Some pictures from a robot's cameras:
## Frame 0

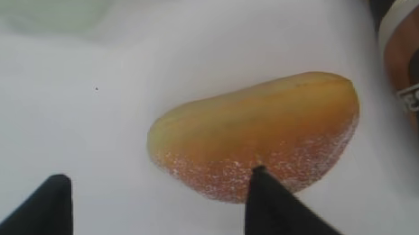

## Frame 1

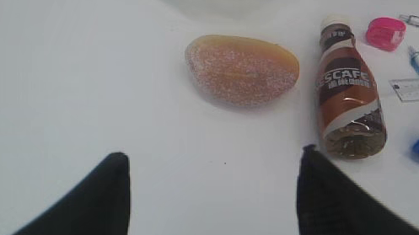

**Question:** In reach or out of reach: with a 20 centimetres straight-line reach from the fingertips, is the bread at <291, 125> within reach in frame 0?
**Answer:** yes

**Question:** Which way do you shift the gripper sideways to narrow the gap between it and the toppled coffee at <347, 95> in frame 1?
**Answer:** right

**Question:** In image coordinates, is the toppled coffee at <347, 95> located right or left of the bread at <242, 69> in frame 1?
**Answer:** right

